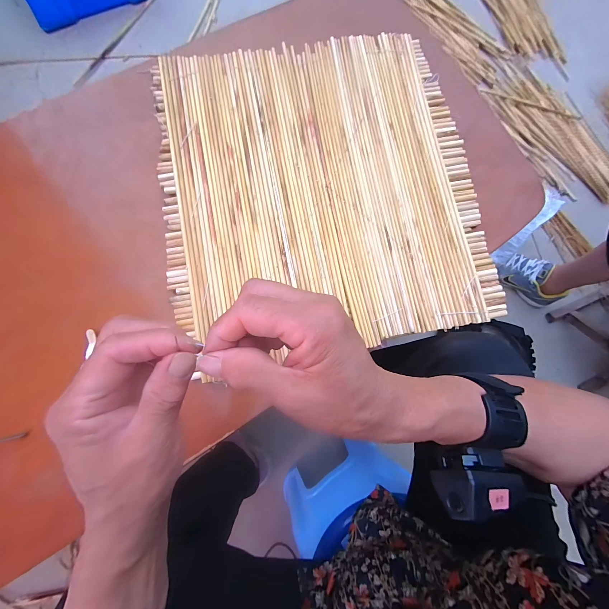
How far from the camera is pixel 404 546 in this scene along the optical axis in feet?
1.037

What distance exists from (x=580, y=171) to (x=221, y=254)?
1318 mm

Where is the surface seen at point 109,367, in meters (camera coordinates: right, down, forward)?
(-0.105, 0.034, 0.139)

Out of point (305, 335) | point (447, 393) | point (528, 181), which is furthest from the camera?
point (528, 181)

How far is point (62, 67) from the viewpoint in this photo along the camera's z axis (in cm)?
83.9

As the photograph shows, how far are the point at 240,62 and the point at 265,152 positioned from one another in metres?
0.167

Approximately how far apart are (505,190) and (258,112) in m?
0.427

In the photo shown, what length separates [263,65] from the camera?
1.395 feet

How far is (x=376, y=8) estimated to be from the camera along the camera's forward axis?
1.528 ft

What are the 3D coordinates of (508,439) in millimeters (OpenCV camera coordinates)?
(147, 97, 186)

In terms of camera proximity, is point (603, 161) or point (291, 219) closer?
point (291, 219)

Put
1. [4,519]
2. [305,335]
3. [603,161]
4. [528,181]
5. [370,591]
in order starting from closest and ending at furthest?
1. [305,335]
2. [370,591]
3. [4,519]
4. [528,181]
5. [603,161]

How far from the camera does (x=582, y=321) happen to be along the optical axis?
800 millimetres

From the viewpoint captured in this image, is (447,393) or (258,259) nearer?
(447,393)

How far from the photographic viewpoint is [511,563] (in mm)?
186

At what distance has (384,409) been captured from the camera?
0.499 feet

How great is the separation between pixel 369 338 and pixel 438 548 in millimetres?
260

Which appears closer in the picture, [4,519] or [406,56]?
[4,519]

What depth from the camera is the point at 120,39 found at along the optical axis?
88.7 cm

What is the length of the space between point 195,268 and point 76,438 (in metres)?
0.265

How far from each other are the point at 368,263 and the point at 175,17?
4.120 feet

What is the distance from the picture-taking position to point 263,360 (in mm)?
142

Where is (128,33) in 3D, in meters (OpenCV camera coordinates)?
(-0.607, -0.934, 0.892)
